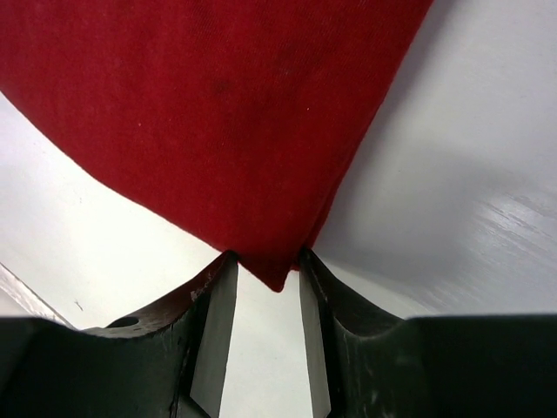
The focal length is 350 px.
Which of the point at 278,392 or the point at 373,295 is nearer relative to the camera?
the point at 373,295

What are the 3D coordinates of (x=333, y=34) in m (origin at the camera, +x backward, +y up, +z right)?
(-0.101, 0.052, 0.016)

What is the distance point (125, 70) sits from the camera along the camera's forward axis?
0.474 feet

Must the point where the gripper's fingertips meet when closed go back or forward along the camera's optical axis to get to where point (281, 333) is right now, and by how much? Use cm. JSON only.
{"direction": "forward", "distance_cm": 4.8}

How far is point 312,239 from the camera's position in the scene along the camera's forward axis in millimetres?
145

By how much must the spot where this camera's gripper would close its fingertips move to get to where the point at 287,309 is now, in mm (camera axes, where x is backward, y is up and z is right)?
(-34, -33, 9)

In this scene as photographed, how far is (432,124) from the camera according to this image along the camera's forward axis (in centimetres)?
10.2

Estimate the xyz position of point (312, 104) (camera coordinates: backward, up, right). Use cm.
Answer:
(-11.4, 3.6, 1.1)

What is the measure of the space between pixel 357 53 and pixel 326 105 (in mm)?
18

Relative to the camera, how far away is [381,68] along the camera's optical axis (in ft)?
0.330

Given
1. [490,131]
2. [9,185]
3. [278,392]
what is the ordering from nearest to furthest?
[490,131]
[278,392]
[9,185]

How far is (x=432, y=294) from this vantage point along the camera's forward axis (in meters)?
0.132

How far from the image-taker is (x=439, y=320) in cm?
3.4

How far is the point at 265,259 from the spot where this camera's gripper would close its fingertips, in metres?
0.003

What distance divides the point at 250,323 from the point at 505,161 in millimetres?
161

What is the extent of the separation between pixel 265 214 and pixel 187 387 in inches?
3.18

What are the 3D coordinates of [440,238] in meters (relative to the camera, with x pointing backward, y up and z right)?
(-0.119, -0.009, 0.056)

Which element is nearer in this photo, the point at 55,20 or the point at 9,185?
the point at 55,20

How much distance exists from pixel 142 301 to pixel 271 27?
24.0 cm

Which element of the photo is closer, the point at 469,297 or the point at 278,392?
the point at 469,297

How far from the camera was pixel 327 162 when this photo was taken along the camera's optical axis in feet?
0.398

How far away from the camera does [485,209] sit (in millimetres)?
106

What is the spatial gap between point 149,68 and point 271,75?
0.185 ft

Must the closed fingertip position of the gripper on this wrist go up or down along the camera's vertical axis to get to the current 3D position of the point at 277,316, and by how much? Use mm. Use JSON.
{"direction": "down", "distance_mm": 39}

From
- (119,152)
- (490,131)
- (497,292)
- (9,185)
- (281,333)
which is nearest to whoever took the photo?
(490,131)

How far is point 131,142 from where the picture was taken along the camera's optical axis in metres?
0.162

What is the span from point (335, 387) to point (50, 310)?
0.492 meters
